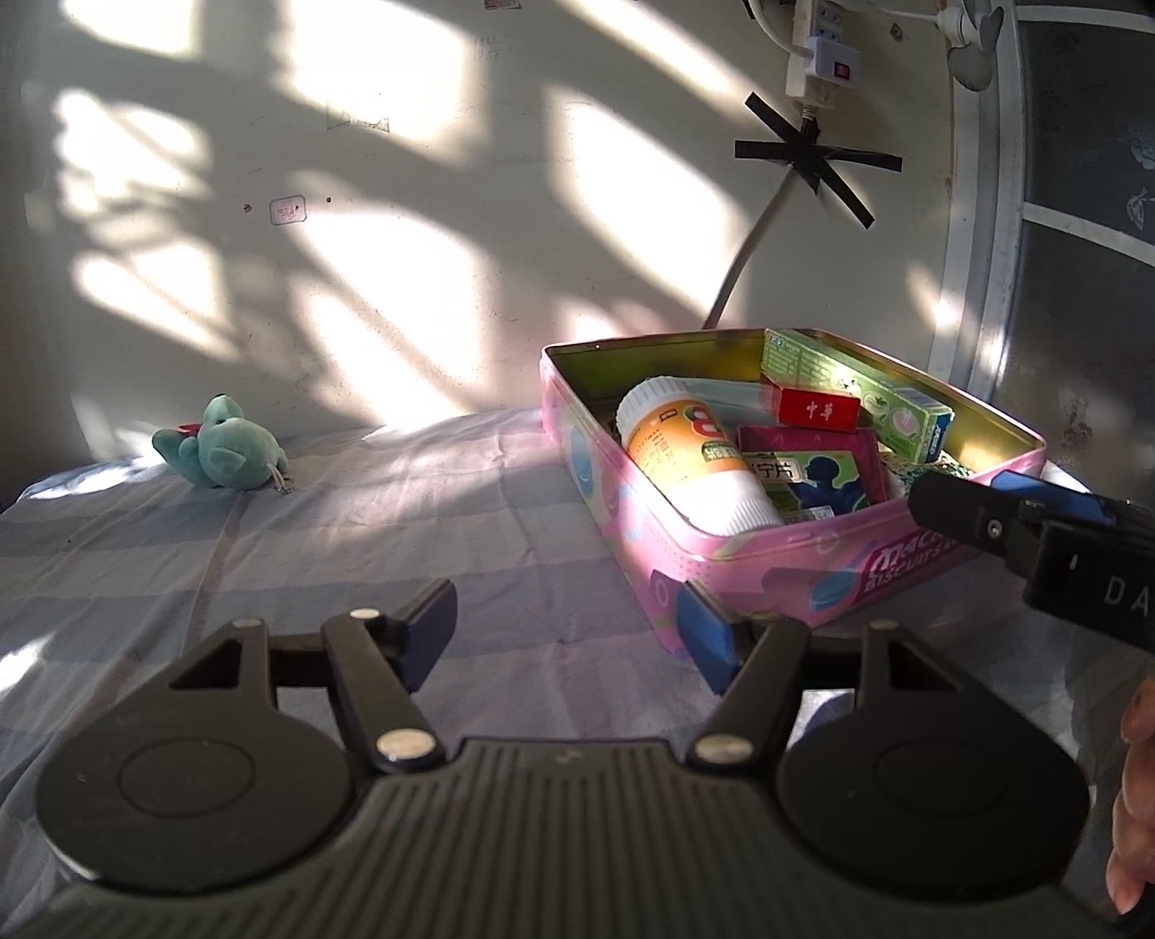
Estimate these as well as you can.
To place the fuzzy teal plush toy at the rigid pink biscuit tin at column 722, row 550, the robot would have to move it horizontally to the right in the image.
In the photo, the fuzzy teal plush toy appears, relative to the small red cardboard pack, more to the left.
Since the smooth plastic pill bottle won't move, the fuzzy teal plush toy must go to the right in the image to meet it.
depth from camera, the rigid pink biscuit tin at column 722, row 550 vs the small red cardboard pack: closer
